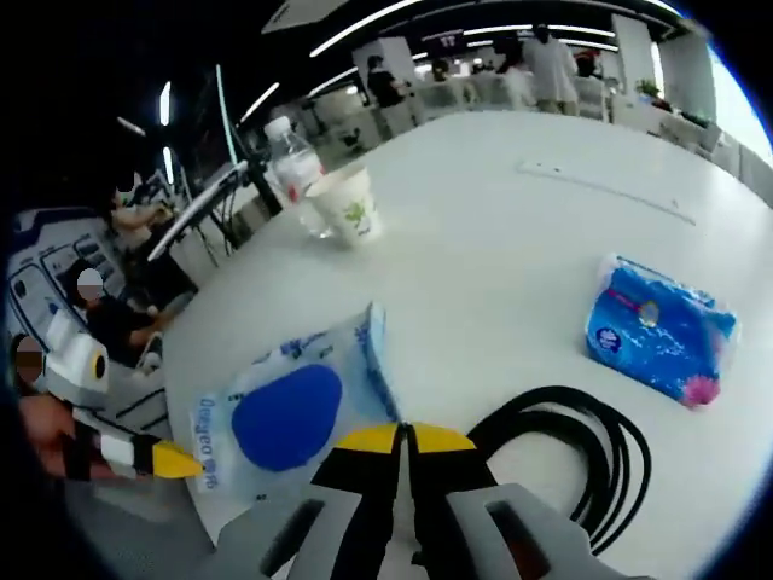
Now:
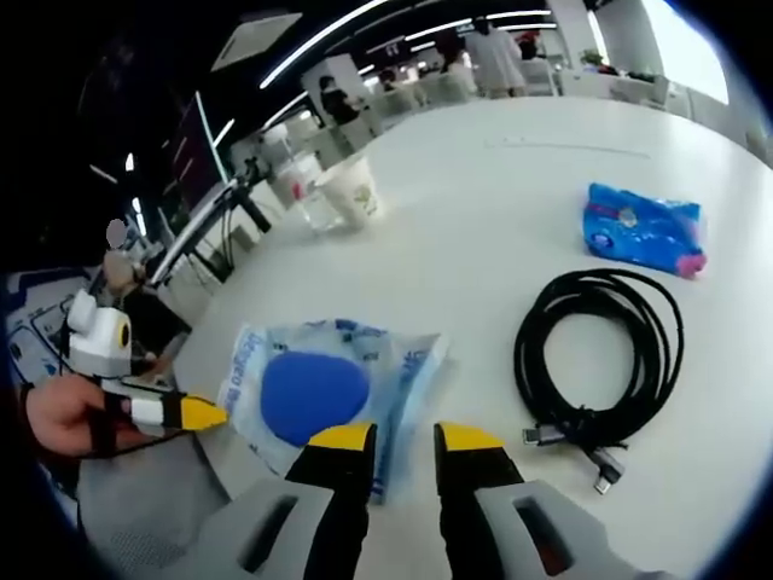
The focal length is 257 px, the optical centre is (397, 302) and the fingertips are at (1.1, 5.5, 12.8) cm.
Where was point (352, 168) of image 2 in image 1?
[347, 181]
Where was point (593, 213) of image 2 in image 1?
[610, 300]
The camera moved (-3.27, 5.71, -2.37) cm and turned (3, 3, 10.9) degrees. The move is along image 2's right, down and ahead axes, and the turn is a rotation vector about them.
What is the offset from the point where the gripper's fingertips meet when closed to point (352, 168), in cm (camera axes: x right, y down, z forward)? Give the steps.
In image 1: (347, 181)
Lens distortion: too large to triangulate
Depth: about 25.6 cm
Right of the camera: about -5.1 cm
Down from the camera: about -15.0 cm
Offset = (right, down, depth) - fingertips = (-5.1, -15.0, 25.6) - (1.1, 5.5, 12.8) = (-6.2, -20.5, 12.8) cm
Would closing now pinch that exact spot? no
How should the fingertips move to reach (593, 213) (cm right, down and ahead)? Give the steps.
In image 1: (610, 300)
Lens distortion: too large to triangulate
Depth: about 16.6 cm
Right of the camera: about 17.1 cm
Down from the camera: about -7.8 cm
Offset = (right, down, depth) - fingertips = (17.1, -7.8, 16.6) - (1.1, 5.5, 12.8) = (16.0, -13.3, 3.8) cm
Would closing now pinch that exact spot? no
